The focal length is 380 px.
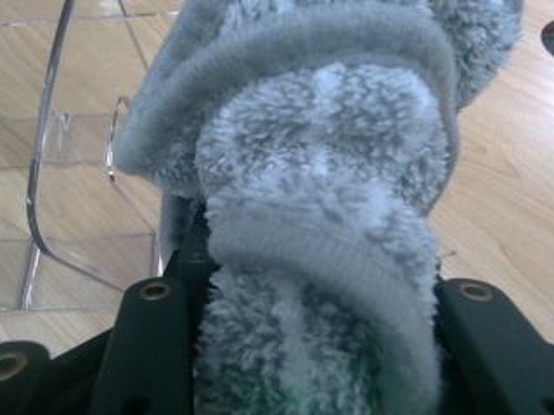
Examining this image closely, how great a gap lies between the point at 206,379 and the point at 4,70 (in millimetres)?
342

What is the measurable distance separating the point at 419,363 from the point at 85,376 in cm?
5.6

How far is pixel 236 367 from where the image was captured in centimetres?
6.7

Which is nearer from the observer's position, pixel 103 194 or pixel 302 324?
pixel 302 324

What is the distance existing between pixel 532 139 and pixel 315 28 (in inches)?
10.20

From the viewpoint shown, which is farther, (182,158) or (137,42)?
(137,42)

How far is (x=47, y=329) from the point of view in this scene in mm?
216

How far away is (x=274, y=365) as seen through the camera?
0.212ft

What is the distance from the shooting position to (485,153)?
10.27 inches

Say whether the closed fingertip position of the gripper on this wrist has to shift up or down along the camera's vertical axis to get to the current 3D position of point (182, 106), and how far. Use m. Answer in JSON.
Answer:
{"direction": "up", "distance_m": 0.027}

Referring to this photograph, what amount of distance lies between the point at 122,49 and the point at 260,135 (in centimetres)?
28.9

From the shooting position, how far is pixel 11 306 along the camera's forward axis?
0.726ft

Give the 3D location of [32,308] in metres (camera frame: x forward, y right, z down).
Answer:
(0.221, -0.150, 0.062)

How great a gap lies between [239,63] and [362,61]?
0.074ft

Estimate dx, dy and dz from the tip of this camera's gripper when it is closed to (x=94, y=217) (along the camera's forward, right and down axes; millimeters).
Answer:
(131, -125, 0)

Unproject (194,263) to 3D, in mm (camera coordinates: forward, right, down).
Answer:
(76, -17, 11)

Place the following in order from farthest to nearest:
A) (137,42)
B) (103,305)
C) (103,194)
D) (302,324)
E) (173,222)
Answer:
(137,42) > (103,194) > (103,305) > (173,222) > (302,324)

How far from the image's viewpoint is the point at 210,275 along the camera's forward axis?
0.075 metres

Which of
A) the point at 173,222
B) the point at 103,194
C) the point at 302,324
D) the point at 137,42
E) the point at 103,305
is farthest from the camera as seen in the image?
the point at 137,42

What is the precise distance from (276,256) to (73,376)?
1.56 inches

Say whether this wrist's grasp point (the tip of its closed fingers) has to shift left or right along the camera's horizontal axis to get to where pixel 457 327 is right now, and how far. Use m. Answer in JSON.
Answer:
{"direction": "right", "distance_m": 0.028}

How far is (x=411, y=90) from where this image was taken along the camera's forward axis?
67 millimetres

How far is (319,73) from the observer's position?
0.069m

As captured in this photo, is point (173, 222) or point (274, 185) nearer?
point (274, 185)

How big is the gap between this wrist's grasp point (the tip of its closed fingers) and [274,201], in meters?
0.048

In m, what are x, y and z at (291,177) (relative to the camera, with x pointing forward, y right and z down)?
(0.066, 0.002, -0.005)

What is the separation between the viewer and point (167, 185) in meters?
0.088
